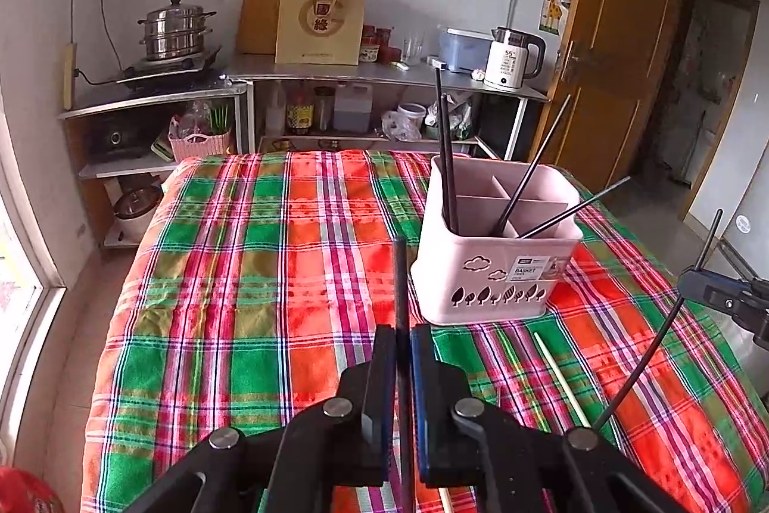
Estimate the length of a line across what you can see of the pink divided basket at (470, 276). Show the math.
Real size: about 17.1 cm
Opposite edges: (488, 321), (506, 162)
Size in the image = sqrt((506 - 488)^2 + (321 - 162)^2) = 160 px
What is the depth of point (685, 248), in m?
2.041
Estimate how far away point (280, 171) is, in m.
0.555
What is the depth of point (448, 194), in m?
0.291
